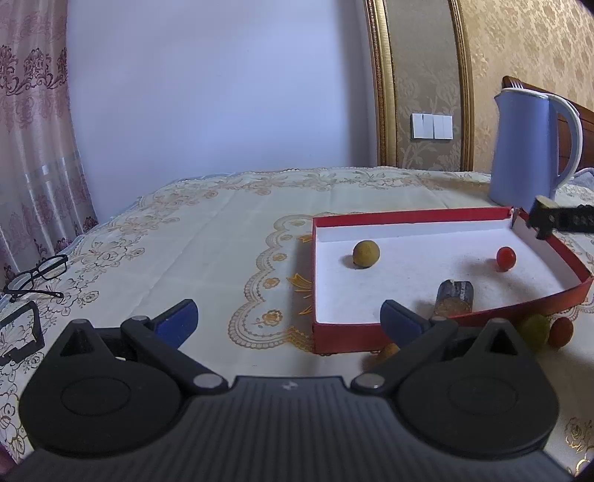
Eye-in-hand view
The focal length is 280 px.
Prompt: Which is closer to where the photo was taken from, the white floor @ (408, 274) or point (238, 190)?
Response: white floor @ (408, 274)

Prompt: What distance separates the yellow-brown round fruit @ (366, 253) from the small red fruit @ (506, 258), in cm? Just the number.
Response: 17.3

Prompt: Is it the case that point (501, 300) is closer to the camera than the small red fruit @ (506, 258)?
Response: yes

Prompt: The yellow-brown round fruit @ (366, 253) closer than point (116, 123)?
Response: yes

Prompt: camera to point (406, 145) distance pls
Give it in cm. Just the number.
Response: 89.3

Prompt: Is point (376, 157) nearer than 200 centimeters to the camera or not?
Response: yes

